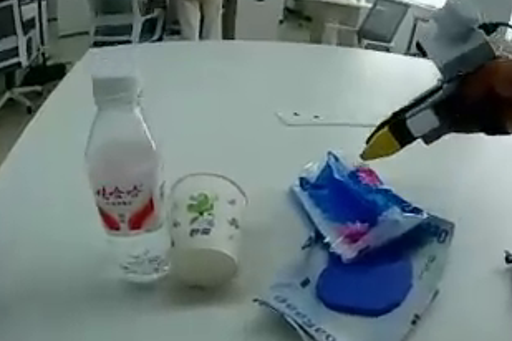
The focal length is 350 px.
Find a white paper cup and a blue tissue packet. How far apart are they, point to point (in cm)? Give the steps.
White paper cup: at (206, 212), depth ≈ 26.7 cm
Blue tissue packet: at (347, 199), depth ≈ 35.1 cm
Difference in the image plane ≈ 12.0 cm
Depth difference = 35.1 - 26.7 = 8.4 cm
Straight-line distance = sqrt(difference in the image plane^2 + depth difference^2) = sqrt(12.0^2 + 8.4^2) = 14.6 cm
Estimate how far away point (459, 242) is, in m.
0.380
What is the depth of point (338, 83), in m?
0.746
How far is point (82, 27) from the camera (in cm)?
370.7
